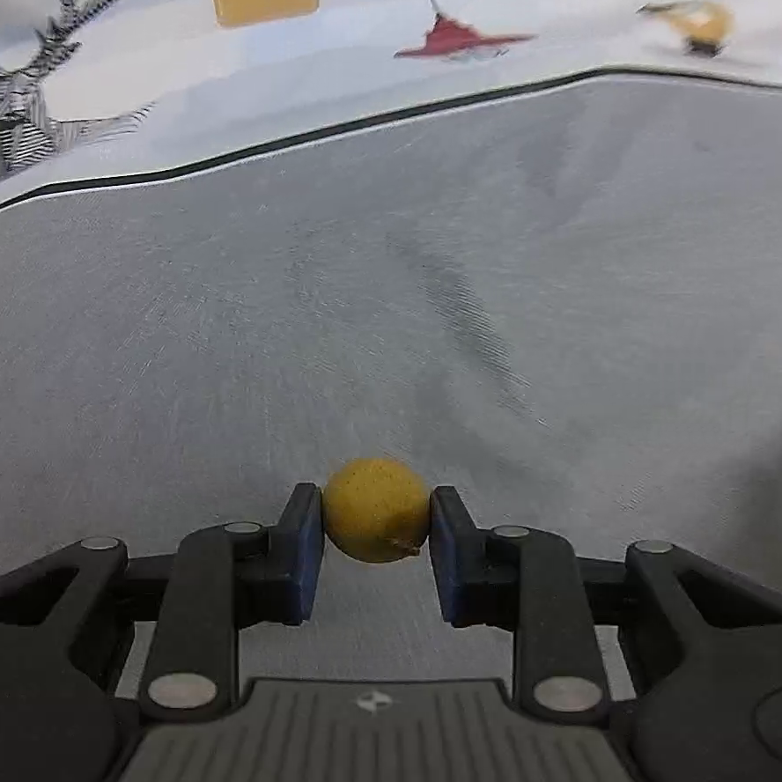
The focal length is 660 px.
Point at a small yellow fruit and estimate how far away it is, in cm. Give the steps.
Pixel: (376, 508)
Opposite edges: (376, 458), (376, 564)
Span in the image = 564 - 458 = 106 px
True span ~ 2.3 cm
Depth = focal length * true span / span in the image = 660 * 2.3 / 106 = 14.3 cm
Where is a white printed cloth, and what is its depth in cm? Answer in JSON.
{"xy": [362, 17], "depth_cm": 34.1}
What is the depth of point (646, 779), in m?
0.046
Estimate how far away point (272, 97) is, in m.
0.299
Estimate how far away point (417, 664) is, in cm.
18.4
